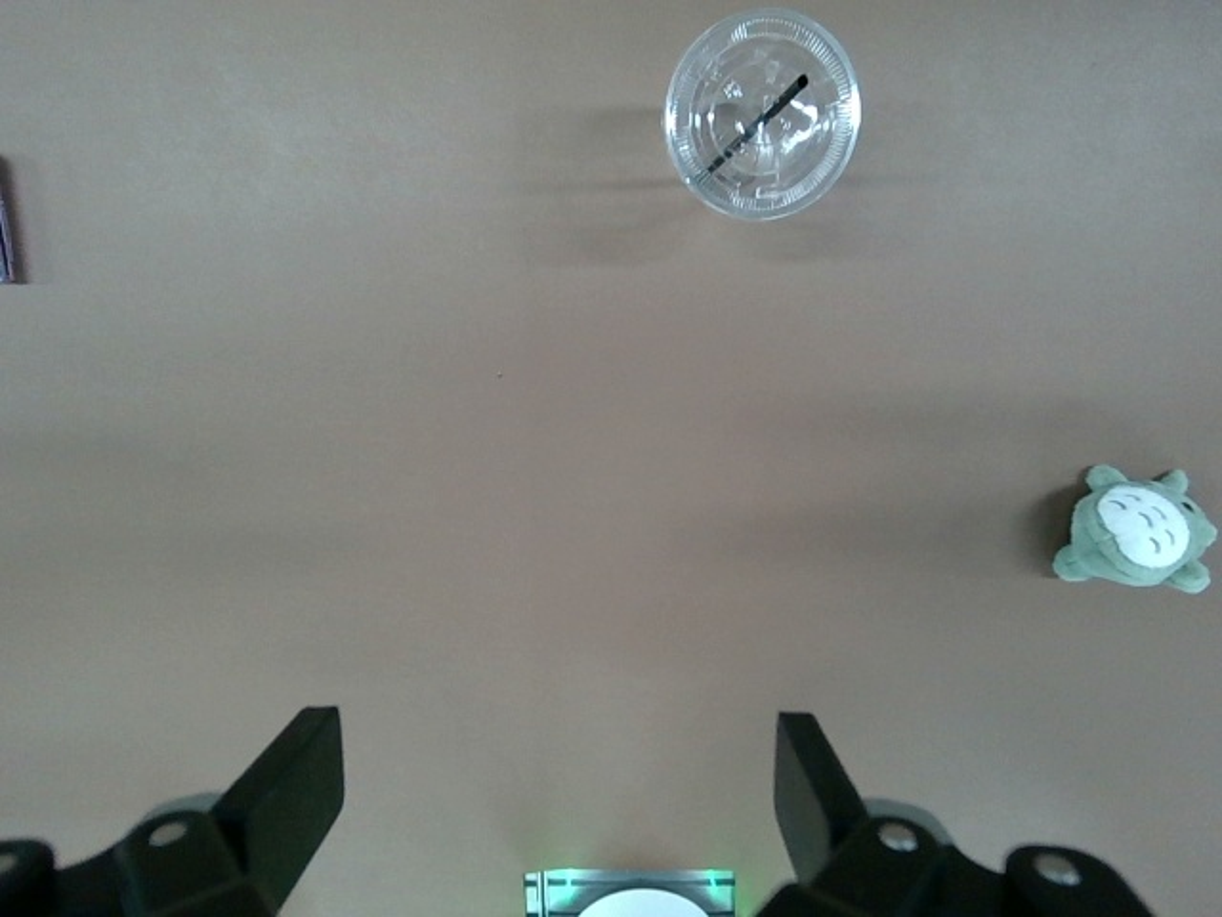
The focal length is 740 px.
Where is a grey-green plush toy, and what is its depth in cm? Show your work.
Position in the image: (1138, 533)
Edges: (1132, 583), (1143, 480)
Span in the image = √((1143 - 1132)² + (583 - 480)²) = 104 px
Actual span ≈ 7.6 cm
Distance = focal length × actual span / span in the image = 740 × 7.6 / 104 = 54.1 cm
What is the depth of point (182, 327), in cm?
53.7
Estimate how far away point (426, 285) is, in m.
0.528
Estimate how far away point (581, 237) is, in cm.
52.0
